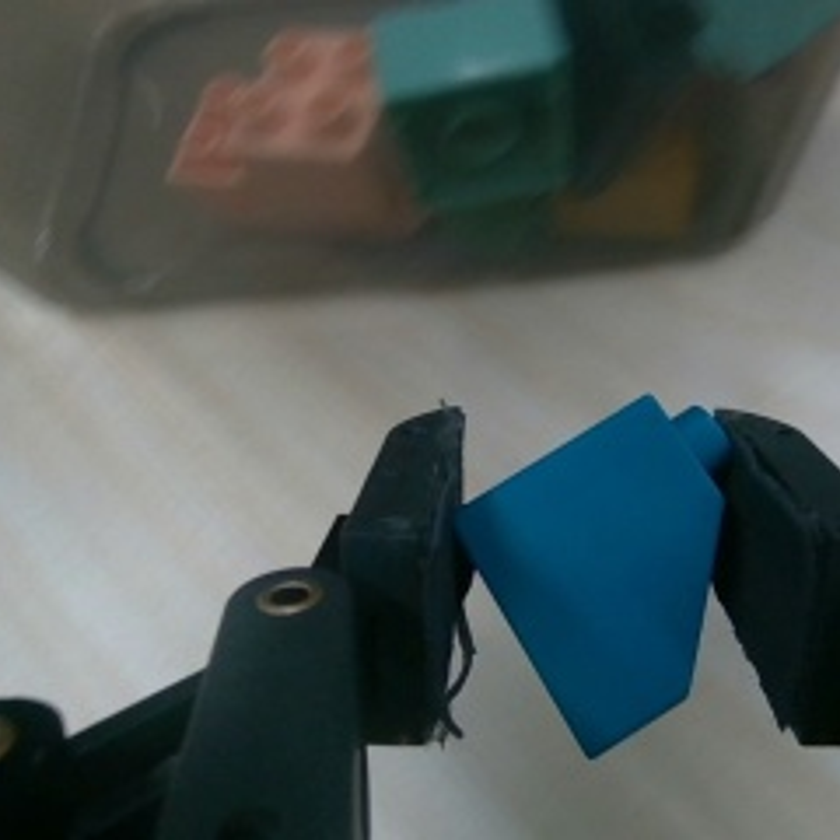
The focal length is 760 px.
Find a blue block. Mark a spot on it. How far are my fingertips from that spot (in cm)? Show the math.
Where the fingertips would meet: pixel (583, 464), depth ≈ 11.2 cm
Blue block: pixel (596, 586), depth ≈ 8.9 cm
Forward = object depth − fingertip depth = 8.9 − 11.2 = -2.3 cm
Right of the fingertips ≈ 0.0 cm
Down from the fingertips ≈ 1.3 cm
Distance = √(forward² + right² + down²) = √((-2.3)² + 0.0² + 1.3²) = 2.6 cm
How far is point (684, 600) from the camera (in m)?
0.089
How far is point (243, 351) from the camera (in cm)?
18.7
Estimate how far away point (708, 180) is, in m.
0.166
